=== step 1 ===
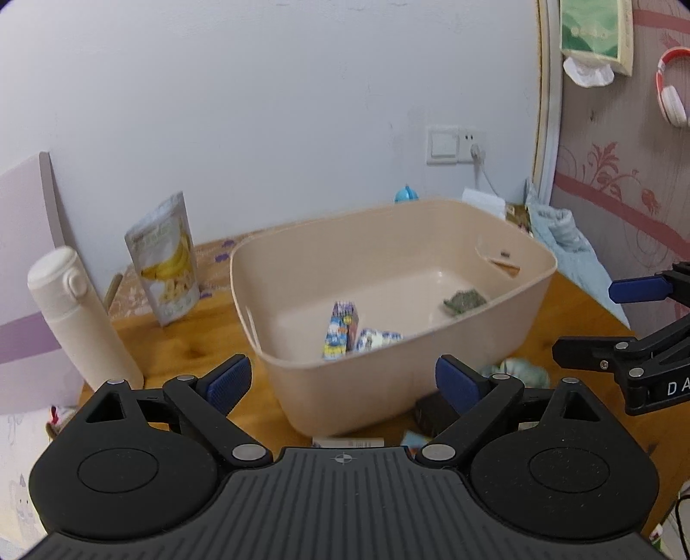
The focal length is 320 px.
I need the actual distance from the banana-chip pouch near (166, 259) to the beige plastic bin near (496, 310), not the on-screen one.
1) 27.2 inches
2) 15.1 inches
2
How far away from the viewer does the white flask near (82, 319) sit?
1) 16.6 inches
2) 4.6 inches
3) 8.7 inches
3
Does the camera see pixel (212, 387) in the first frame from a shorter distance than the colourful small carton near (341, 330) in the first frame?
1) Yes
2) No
1
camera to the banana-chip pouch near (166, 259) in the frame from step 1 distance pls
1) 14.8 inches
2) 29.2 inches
1
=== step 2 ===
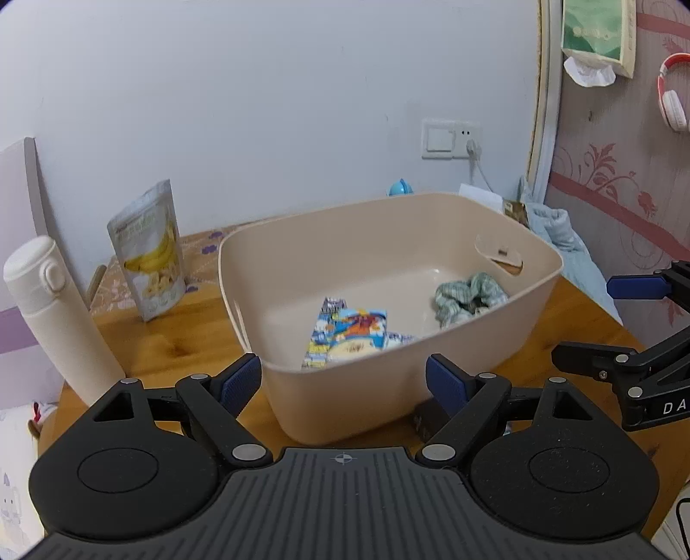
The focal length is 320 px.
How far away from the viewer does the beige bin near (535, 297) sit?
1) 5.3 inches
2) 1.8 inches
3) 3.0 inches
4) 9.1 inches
4
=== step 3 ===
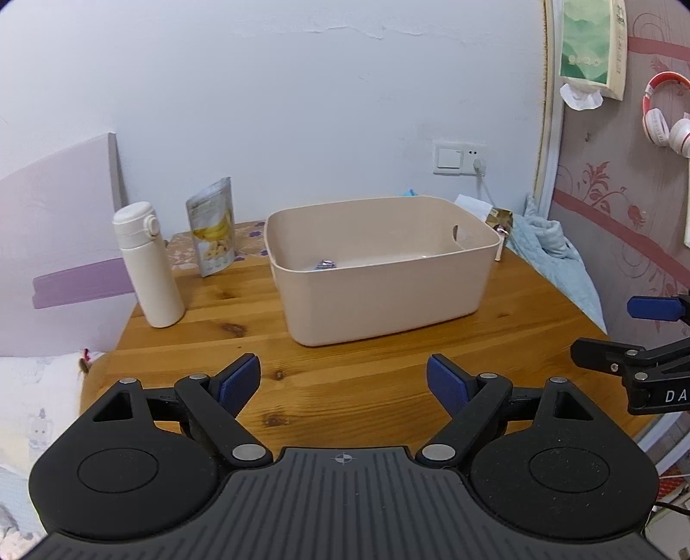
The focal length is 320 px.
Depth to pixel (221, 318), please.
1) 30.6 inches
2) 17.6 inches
2
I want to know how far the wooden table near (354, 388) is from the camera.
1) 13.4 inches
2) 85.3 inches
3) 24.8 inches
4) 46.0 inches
1
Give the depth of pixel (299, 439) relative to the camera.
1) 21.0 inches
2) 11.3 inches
2
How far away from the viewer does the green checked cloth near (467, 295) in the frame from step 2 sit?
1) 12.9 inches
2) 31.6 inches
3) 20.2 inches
1
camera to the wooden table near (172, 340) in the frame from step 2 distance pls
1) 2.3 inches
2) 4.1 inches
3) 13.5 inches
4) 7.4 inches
3
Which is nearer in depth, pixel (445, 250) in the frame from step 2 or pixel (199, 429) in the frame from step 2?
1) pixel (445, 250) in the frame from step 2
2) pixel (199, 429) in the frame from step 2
2
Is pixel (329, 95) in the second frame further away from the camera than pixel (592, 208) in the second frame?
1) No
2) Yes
1
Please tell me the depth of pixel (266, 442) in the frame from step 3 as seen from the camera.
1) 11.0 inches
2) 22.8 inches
1
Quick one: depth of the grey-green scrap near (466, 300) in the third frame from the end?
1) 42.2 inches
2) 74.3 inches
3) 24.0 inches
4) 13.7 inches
4
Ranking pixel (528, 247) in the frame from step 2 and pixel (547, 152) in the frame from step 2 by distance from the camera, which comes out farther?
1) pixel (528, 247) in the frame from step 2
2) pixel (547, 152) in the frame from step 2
2
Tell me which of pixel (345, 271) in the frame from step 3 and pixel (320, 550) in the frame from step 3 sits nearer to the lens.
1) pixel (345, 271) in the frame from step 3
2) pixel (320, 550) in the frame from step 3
2
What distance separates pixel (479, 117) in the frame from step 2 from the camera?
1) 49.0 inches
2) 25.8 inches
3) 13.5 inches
2
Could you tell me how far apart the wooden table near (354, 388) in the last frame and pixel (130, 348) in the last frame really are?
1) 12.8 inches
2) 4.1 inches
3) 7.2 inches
1
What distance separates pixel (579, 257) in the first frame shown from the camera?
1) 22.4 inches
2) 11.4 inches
1
